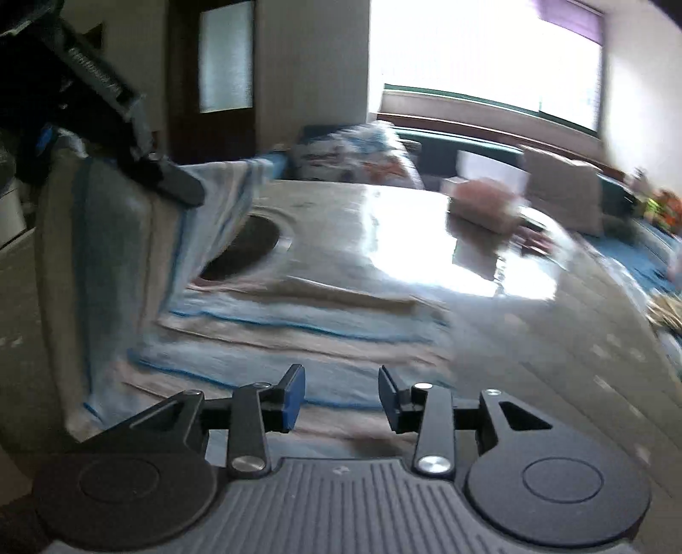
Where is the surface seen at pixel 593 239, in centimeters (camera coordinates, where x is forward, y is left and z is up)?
(141.2, -148.8, 32.0)

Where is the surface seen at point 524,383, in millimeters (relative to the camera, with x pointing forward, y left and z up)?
(211, -143, -70)

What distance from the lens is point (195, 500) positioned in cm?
4.3

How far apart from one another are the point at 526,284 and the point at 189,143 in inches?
110.68

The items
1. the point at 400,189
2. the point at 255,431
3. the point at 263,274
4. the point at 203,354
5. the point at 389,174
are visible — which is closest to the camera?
the point at 255,431

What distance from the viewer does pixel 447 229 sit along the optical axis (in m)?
0.46

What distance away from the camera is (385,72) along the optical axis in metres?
2.19

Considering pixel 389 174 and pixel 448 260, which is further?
pixel 389 174

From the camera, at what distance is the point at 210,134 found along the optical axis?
2.22m

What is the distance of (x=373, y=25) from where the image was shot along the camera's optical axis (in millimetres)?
1467

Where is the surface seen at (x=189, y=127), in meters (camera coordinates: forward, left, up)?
(2.240, 1.304, 1.440)

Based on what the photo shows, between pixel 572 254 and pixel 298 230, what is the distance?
442 mm

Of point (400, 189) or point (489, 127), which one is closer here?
point (400, 189)

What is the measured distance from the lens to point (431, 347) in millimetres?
225

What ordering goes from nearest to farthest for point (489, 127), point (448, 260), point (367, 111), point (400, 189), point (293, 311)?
point (293, 311) < point (448, 260) < point (400, 189) < point (367, 111) < point (489, 127)

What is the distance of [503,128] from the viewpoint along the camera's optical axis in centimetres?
209.2

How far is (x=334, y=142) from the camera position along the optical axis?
1.61 metres

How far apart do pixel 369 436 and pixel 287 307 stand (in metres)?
0.14

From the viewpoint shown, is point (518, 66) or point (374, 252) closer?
point (374, 252)

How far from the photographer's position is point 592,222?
1.46m

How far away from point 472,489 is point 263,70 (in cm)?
237.1

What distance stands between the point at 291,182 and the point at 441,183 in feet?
4.62

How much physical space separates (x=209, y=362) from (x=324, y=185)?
1.702ft
